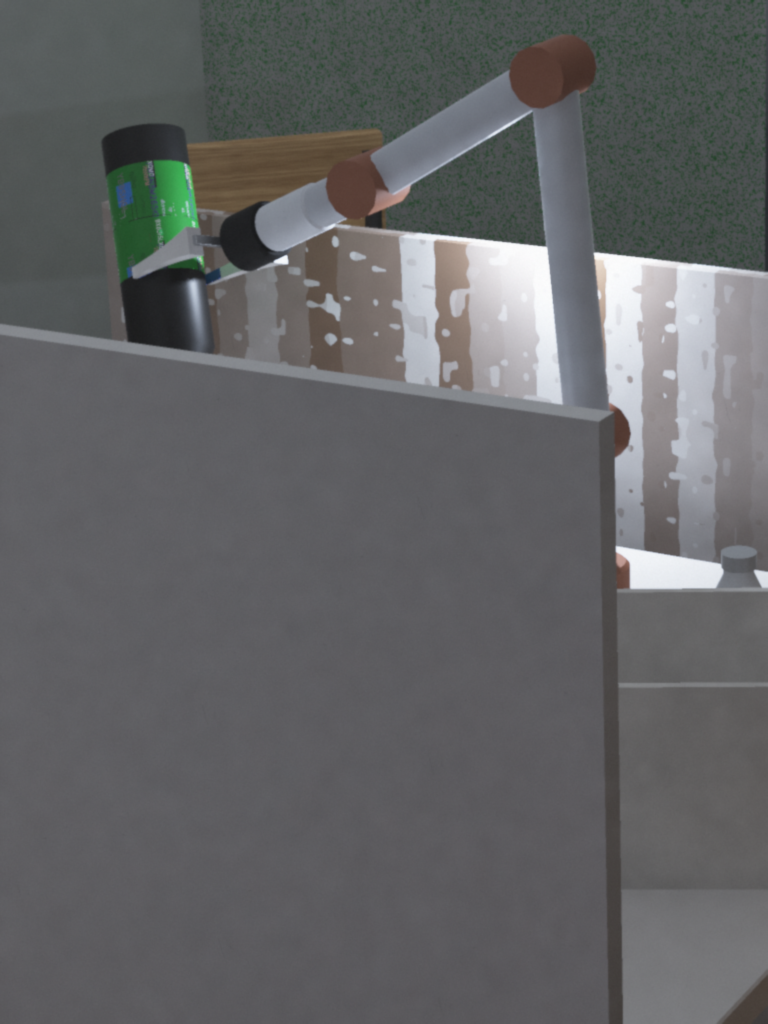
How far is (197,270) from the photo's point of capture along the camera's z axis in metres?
2.944

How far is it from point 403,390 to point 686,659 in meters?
0.661

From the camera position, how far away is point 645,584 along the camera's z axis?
2812mm

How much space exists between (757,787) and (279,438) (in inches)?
22.01

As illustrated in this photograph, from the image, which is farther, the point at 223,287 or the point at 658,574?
the point at 223,287

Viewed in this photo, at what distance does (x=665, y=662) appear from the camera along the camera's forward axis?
2.358 metres

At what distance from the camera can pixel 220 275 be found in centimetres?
296.7

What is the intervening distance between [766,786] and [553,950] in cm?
39.0

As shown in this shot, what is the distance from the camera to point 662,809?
219.2 centimetres

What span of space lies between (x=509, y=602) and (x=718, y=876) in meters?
0.522

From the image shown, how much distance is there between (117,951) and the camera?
2049 millimetres

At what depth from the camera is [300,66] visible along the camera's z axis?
6.258 metres

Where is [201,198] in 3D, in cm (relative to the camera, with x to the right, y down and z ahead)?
(-28.8, -49.4, 453.2)

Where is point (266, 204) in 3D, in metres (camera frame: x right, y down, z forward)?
(-0.116, -0.302, 2.826)

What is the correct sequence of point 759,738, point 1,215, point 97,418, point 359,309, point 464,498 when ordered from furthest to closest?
point 1,215 → point 359,309 → point 759,738 → point 97,418 → point 464,498

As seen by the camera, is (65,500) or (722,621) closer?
(65,500)

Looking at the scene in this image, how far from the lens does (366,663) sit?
6.060 feet
